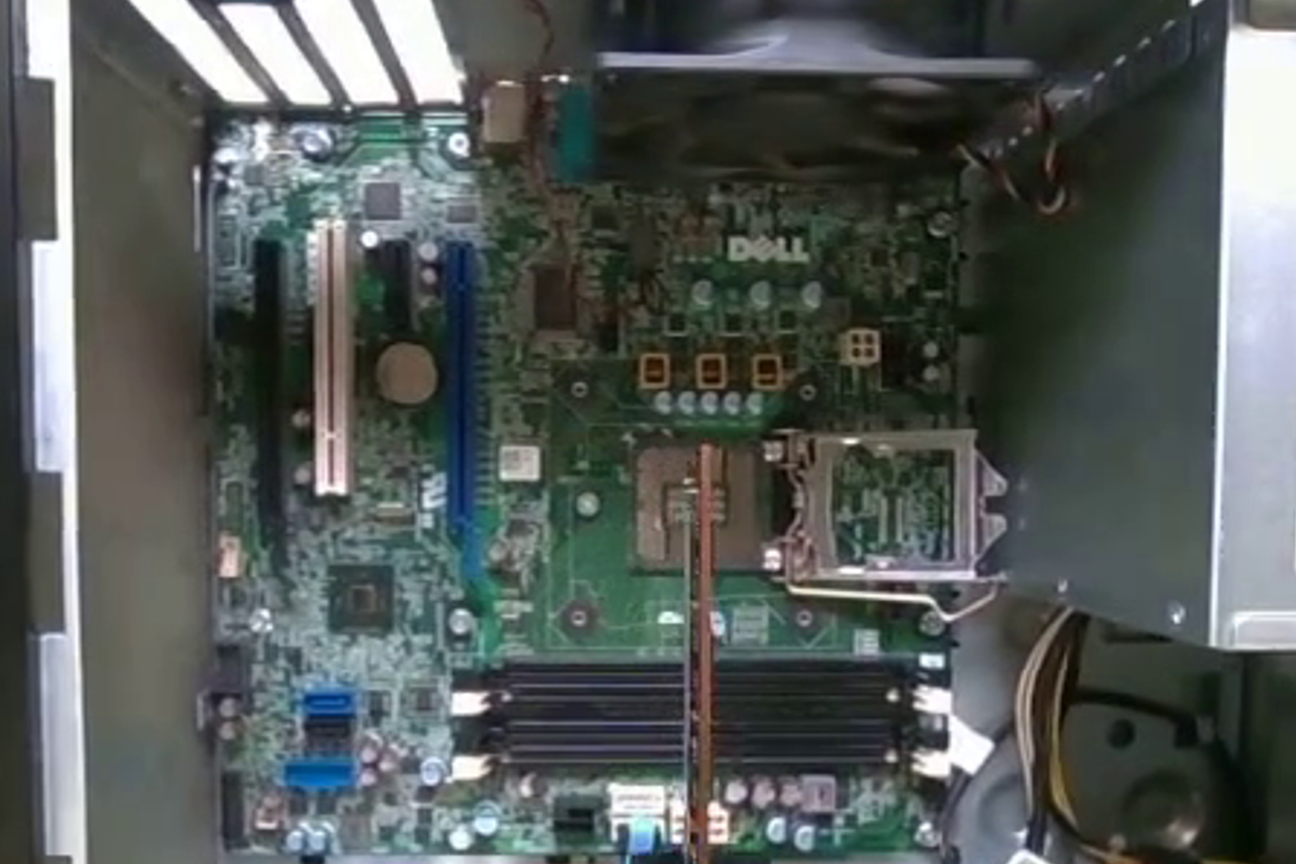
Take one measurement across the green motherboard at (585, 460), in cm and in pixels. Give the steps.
Physical size ~ 22.0 cm
Edges: (585, 184), (585, 850)
Size in the image = 850 - 184 = 666 px
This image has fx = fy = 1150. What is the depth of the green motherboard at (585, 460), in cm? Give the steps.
Depth = focal length * physical size / size in the image = 1150 * 22.0 / 666 = 38.0 cm
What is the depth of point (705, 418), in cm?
37.6
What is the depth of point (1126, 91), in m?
0.273
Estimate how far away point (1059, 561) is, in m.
0.317
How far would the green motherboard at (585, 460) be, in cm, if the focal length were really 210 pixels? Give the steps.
Depth = focal length * physical size / size in the image = 210 * 22.0 / 666 = 6.9 cm
